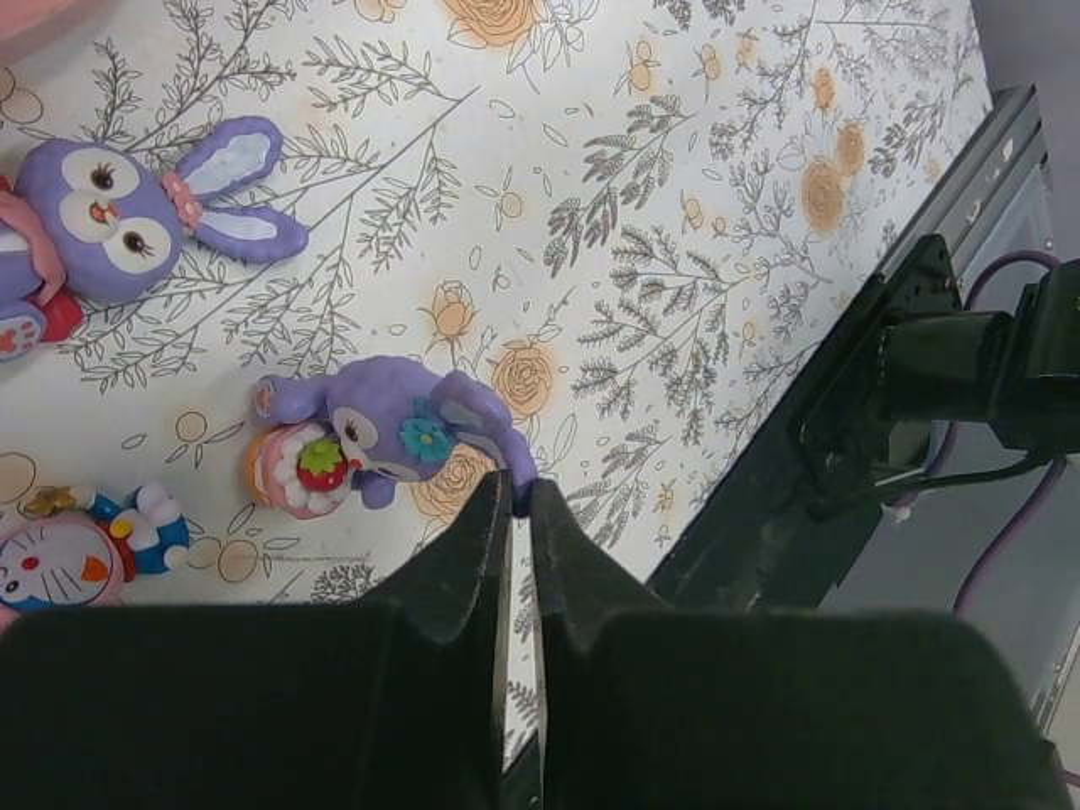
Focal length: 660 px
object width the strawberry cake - 28 mm
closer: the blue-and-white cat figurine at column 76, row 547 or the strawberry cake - The blue-and-white cat figurine
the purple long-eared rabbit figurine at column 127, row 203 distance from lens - 148 mm
